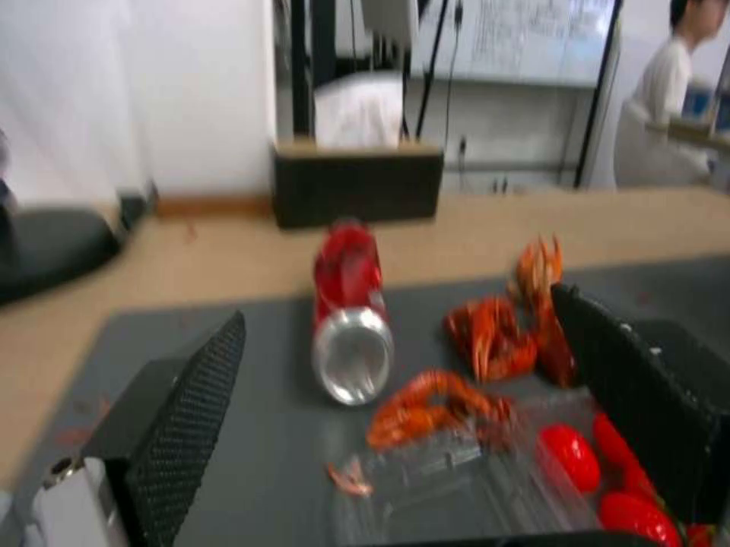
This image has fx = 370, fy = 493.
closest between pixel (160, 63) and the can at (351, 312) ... the can at (351, 312)
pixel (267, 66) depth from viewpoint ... 47.3 centimeters
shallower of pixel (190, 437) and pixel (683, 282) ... pixel (190, 437)
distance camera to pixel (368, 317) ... 23.2 centimeters
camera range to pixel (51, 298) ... 34.2 centimeters
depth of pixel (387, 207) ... 50.0 centimeters
